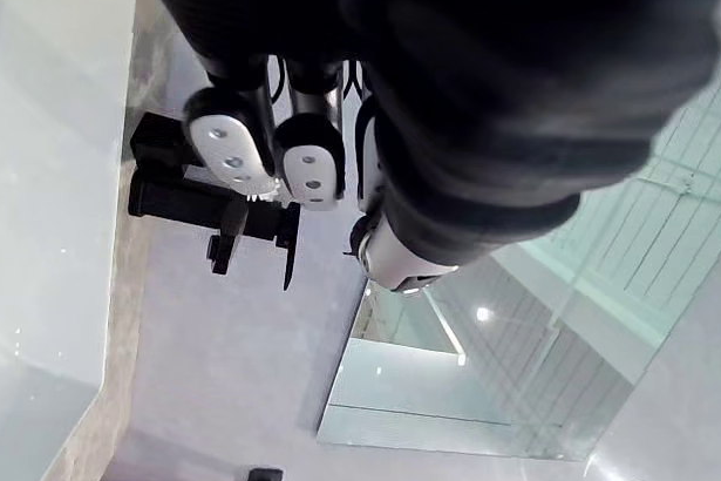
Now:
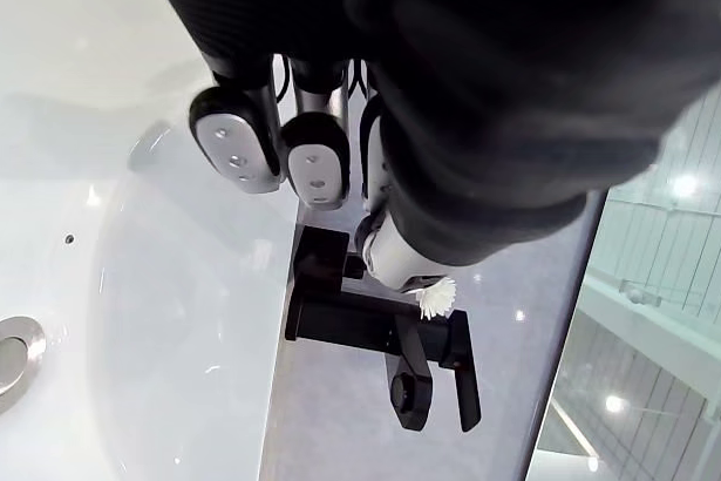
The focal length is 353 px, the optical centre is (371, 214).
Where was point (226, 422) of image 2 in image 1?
[67, 276]
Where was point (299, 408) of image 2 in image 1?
[158, 283]
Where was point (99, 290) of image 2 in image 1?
out of view
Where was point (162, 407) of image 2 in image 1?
[1, 258]
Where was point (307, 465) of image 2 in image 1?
[168, 328]
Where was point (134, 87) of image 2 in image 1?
out of view
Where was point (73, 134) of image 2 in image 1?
out of view
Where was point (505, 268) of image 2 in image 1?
hidden
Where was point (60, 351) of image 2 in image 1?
out of view
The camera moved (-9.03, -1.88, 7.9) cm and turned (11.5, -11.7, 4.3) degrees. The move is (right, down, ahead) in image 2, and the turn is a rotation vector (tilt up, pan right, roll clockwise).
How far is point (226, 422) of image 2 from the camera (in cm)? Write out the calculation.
Match in image 1: (67, 276)
Lens distortion: small
Corrected for the turn = (67, 276) rotated by (-11.5, 11.7, -4.3) degrees = (169, 357)
Parallax in y = 357 − 422 = -65 px
Pixels from centre = 357 − 214 = 143 px
Depth = (focal length × move down − pixels from centre × move ahead) ÷ parallax = (353 × (-1.88) − 143 × 7.9) ÷ (-65) = (-663.64 − 1129.7) ÷ (-65) = -1793.34 ÷ (-65) = 27.6 cm
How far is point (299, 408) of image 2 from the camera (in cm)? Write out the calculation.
Match in image 1: (158, 283)
Lens distortion: small
Corrected for the turn = (158, 283) rotated by (-11.5, 11.7, -4.3) degrees = (245, 363)
Parallax in x = 245 − 299 = -54 px
Pixels from centre = 245 − 371 = -126 px
Depth = (focal length × move right − pixels from centre × move ahead) ÷ parallax = (353 × (-9.03) − (-126) × 7.9) ÷ (-54) = (-3187.59 − (-995.4)) ÷ (-54) = -2192.19 ÷ (-54) = 40.6 cm
